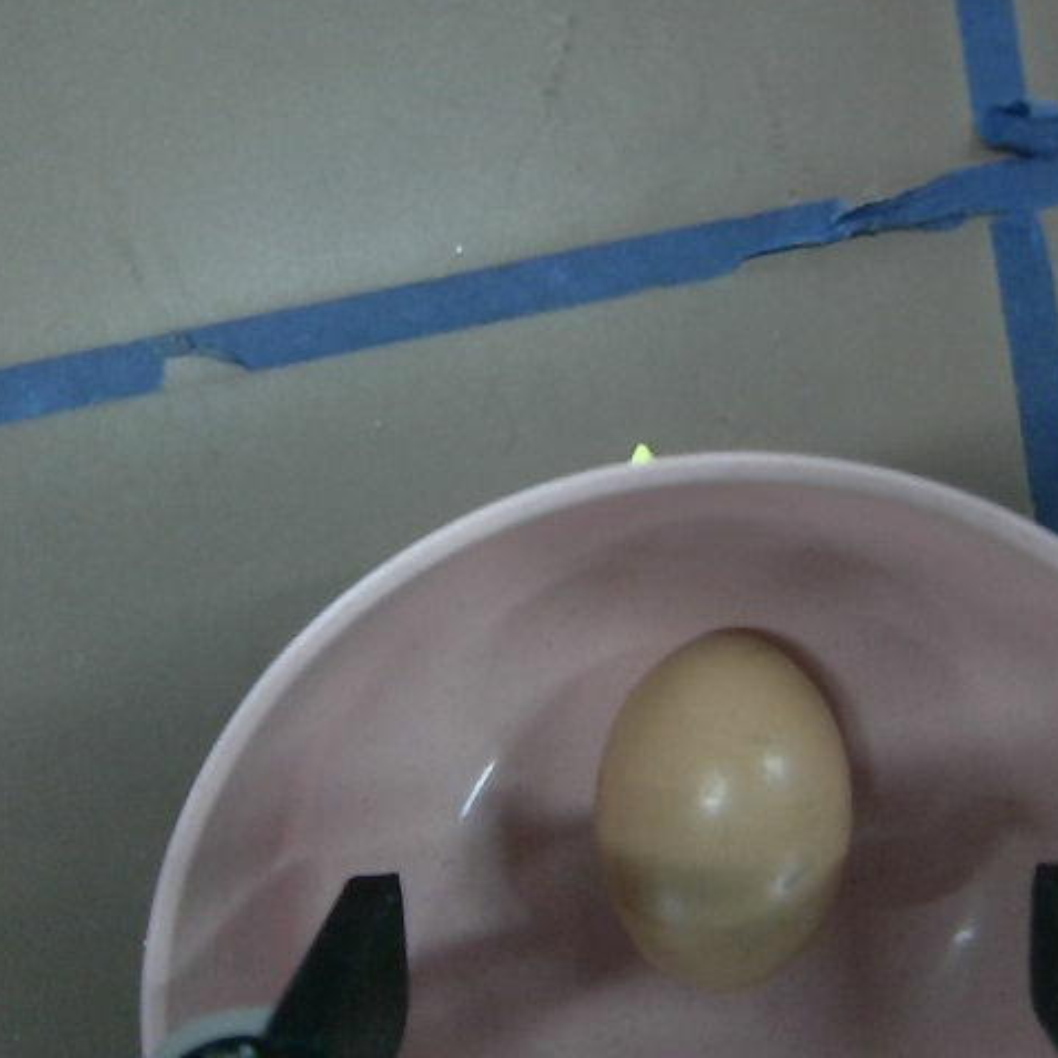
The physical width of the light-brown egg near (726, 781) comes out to 1.7 inches.
